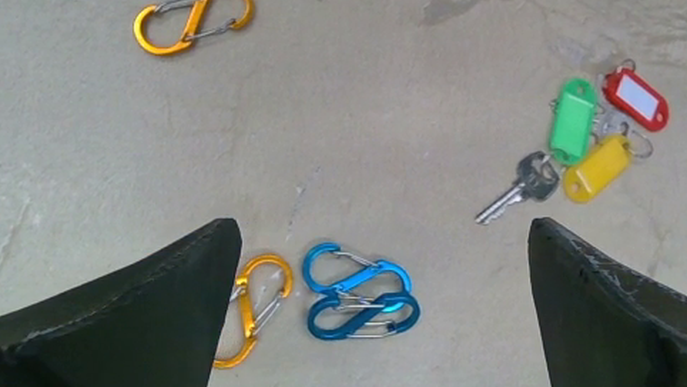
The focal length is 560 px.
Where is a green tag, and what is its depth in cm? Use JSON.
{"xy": [575, 110], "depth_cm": 30.2}
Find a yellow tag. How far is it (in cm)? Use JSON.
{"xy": [607, 160], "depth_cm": 30.5}
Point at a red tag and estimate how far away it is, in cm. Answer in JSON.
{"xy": [629, 93], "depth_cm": 31.5}
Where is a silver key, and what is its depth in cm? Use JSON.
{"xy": [538, 176], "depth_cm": 29.4}
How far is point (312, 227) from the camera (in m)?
0.253
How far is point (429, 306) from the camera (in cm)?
26.8
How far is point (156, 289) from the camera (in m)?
0.098
